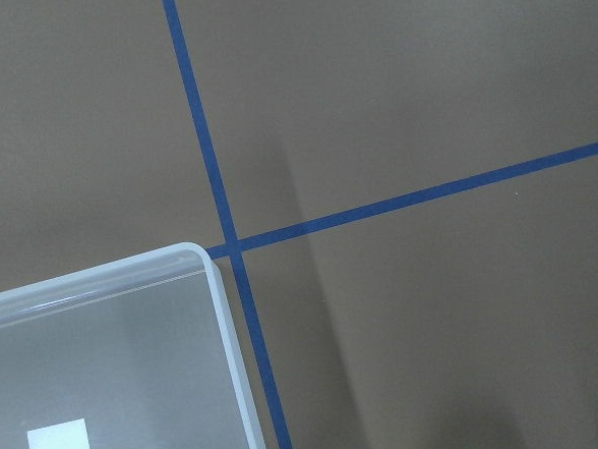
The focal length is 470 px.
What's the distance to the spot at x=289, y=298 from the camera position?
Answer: Somewhere near 38.7 cm.
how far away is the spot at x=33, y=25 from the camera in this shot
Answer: About 39.9 cm from the camera.
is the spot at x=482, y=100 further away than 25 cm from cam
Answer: yes
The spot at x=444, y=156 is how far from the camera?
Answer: Approximately 40.3 cm.
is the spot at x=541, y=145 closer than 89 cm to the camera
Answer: yes
